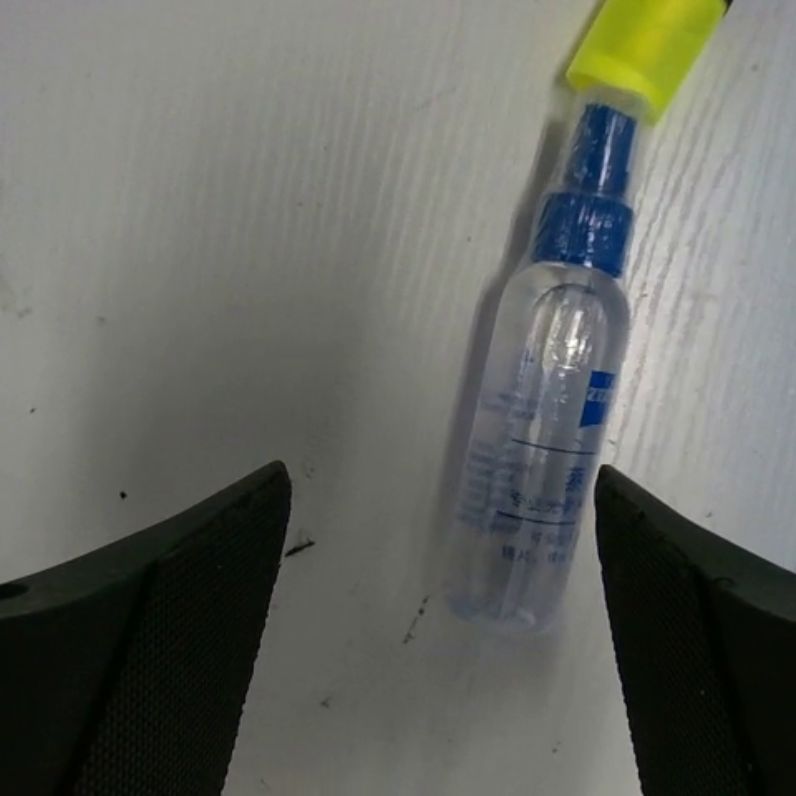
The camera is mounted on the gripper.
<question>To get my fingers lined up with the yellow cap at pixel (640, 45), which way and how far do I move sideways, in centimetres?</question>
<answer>4.7 centimetres right</answer>
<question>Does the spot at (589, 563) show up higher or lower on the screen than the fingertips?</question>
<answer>lower</answer>
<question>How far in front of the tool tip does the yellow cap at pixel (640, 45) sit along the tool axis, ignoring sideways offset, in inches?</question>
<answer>about 3.2 inches</answer>
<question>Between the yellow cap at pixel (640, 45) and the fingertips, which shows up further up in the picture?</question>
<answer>the yellow cap at pixel (640, 45)</answer>
